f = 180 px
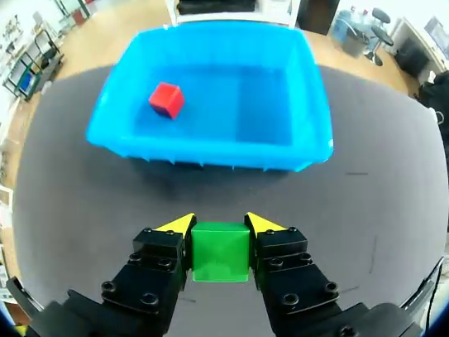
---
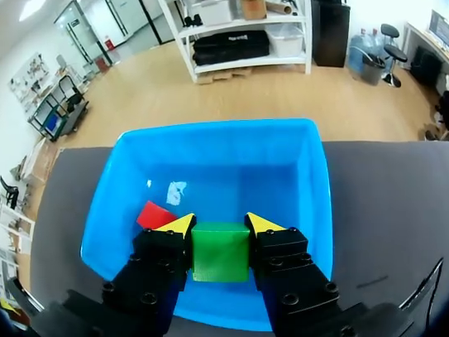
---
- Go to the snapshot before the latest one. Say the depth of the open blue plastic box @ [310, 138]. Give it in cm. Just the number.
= 14.2
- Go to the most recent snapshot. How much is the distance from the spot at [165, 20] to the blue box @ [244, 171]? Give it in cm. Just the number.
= 349.7
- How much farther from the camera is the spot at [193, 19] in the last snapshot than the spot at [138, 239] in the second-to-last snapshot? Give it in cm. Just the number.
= 100.8
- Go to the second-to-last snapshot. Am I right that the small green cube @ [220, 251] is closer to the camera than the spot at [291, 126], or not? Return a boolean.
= true
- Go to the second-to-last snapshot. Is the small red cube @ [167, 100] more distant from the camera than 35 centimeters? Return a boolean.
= false
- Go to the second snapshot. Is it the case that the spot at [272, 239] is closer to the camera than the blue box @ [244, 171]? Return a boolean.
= true
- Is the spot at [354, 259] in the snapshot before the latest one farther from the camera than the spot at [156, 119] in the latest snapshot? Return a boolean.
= false
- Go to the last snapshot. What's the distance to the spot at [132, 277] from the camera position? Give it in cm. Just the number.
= 5.6
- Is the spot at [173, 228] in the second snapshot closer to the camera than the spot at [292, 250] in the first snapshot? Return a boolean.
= false
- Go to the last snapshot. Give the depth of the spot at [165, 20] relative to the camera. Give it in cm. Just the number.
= 219.0
